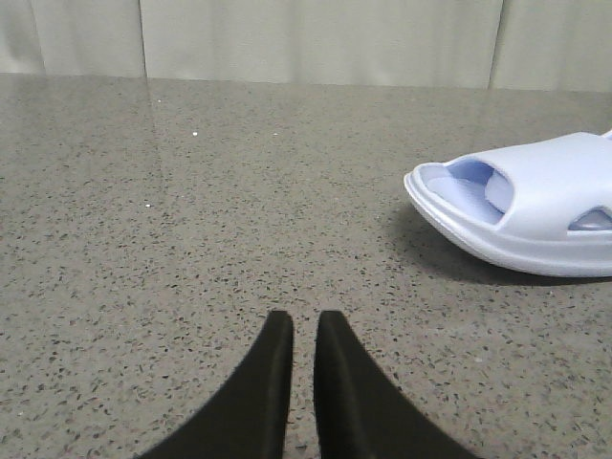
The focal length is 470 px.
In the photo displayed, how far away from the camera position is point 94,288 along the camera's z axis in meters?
0.236

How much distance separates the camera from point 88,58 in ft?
1.893

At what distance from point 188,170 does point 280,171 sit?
0.070 metres

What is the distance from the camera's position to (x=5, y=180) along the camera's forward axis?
0.334 metres

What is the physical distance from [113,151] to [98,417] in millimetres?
262

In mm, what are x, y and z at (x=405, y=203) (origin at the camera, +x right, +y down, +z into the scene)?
(70, -5, 330)

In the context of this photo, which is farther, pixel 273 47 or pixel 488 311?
pixel 273 47

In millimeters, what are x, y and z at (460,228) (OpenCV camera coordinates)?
(84, 10, 259)

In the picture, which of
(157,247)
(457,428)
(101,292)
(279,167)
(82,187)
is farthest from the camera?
(279,167)

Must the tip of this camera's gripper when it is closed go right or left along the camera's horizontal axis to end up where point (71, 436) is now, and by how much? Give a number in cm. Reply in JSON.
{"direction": "left", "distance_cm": 8.2}

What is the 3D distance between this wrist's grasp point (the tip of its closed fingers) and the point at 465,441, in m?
0.094

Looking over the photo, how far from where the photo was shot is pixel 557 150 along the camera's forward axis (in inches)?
10.96

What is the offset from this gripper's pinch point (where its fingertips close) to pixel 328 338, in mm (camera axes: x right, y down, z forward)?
(5, -7, -20)

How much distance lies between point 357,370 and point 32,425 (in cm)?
14.4

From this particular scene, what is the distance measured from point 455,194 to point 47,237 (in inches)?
9.44

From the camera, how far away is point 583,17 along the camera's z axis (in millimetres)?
594

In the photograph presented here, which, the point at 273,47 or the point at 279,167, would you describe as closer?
the point at 279,167

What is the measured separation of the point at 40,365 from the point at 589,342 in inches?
9.42

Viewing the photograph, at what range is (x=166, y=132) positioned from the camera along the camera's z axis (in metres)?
0.433

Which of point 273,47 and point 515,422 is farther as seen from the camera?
point 273,47

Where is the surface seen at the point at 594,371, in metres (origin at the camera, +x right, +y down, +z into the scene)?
(0.123, 0.069, 0.203)

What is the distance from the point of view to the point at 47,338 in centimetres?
20.5

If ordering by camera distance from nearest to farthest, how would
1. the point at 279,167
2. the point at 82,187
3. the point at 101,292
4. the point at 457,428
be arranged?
the point at 457,428, the point at 101,292, the point at 82,187, the point at 279,167

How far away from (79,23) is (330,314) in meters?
0.576

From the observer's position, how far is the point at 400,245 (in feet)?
0.927

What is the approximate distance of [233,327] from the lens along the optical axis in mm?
216

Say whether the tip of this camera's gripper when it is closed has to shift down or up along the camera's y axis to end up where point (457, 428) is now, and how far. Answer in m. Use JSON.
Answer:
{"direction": "down", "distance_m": 0.048}
